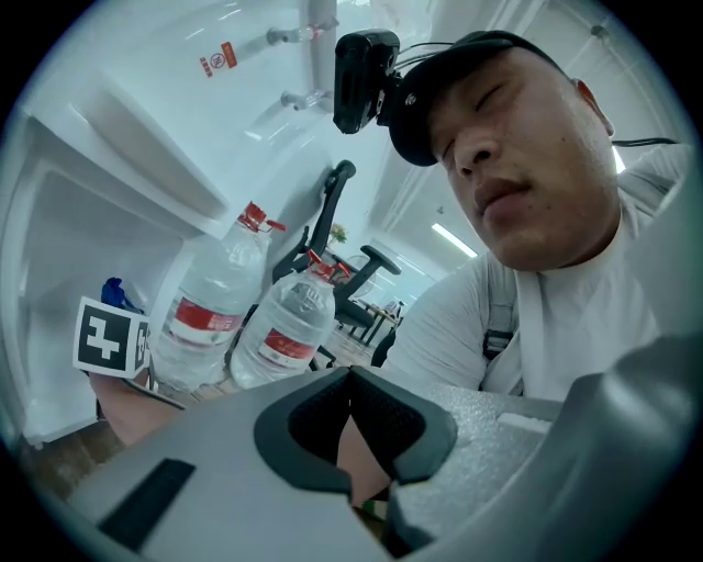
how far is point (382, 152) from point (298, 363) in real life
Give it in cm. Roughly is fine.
234 cm

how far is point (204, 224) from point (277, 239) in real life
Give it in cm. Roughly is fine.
76 cm

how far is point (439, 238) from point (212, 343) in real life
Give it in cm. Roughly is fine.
490 cm

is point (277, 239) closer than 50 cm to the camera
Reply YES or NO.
NO

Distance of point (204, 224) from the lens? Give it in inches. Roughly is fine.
7 in

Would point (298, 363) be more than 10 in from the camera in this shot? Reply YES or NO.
YES

